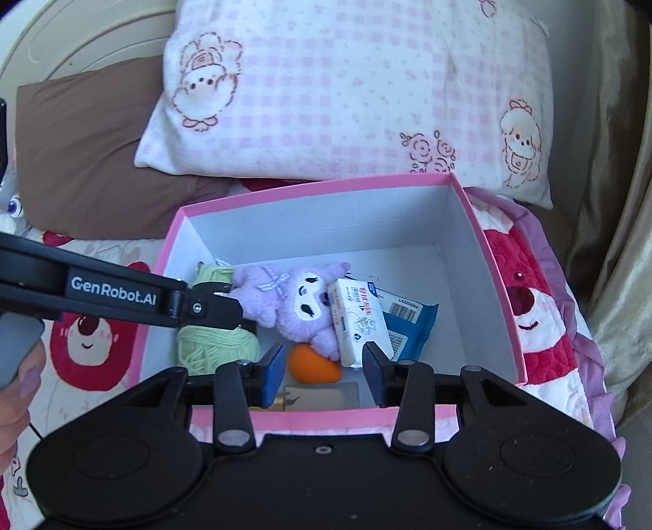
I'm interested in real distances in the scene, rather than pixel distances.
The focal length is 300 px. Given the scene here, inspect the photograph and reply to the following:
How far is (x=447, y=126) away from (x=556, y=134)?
0.970 ft

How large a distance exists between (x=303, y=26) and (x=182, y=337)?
15.88 inches

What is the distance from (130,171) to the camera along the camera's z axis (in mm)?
383

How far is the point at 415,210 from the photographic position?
0.30 meters

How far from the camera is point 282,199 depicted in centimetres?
28.5

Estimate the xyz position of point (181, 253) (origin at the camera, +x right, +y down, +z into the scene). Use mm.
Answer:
(-145, -30, 289)

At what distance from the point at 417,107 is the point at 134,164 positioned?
421 millimetres

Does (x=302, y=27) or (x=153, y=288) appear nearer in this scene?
(x=153, y=288)

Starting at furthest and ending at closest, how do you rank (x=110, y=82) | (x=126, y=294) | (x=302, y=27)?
1. (x=110, y=82)
2. (x=302, y=27)
3. (x=126, y=294)

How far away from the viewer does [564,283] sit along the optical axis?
286 millimetres

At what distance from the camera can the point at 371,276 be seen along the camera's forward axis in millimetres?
334

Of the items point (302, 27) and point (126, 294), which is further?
point (302, 27)

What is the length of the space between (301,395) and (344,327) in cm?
6.9

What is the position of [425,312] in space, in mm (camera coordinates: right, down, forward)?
(97, 29, 273)

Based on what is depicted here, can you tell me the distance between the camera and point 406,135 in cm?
36.5

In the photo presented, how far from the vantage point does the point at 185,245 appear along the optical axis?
29.6 centimetres

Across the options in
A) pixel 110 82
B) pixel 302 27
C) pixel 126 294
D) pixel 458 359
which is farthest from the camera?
pixel 110 82

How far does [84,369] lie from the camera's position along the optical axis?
1.031 feet

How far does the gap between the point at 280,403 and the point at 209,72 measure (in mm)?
394

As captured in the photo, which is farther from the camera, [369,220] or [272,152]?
[272,152]

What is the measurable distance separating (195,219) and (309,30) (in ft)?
0.96

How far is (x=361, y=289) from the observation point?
272mm

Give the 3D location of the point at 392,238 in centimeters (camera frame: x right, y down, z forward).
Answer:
(8.0, -5.0, 33.7)
